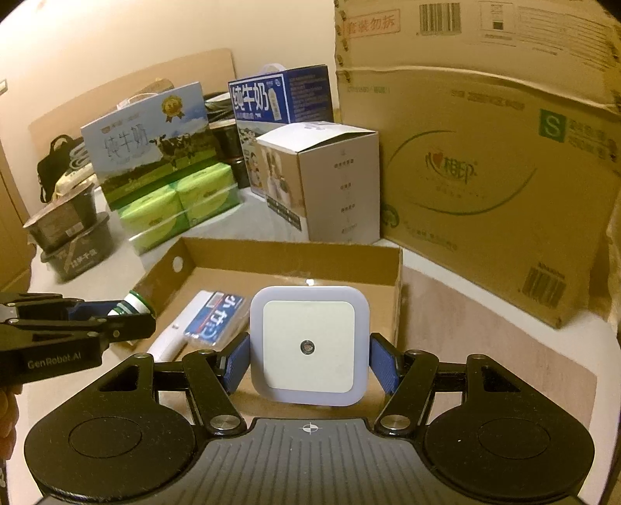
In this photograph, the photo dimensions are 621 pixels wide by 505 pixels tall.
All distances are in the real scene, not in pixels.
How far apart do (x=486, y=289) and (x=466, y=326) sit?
7.7cm

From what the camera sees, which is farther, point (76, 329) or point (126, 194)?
point (126, 194)

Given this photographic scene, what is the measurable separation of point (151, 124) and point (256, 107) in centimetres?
22.4

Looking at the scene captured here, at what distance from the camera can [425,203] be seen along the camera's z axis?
1.207ft

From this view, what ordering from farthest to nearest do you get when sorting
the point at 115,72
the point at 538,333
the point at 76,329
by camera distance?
the point at 115,72, the point at 538,333, the point at 76,329

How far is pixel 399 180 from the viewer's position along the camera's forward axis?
0.386m

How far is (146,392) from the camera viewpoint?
0.063m

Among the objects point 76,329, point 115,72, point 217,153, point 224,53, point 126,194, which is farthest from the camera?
point 224,53

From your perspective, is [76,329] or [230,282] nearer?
[76,329]

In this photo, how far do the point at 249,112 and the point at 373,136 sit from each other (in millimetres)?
285

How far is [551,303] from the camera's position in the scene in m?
0.266

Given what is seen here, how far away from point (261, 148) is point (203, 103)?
279mm

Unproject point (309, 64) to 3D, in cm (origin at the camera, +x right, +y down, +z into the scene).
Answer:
(-0.2, -97.1, 113.4)

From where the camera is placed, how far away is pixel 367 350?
4.91 inches

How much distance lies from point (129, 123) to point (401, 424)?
2.090 feet

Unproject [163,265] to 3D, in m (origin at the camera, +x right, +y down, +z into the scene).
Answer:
(-0.219, -0.005, 0.397)

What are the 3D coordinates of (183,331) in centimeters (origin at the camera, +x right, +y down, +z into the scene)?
(-16.3, 8.0, 34.3)

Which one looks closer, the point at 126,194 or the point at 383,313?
the point at 383,313

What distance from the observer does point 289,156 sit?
1.070 ft

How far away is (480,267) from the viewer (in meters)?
0.341

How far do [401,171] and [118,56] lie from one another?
1.741 metres

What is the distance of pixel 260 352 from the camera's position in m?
0.132

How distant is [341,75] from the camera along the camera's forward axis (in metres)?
0.361
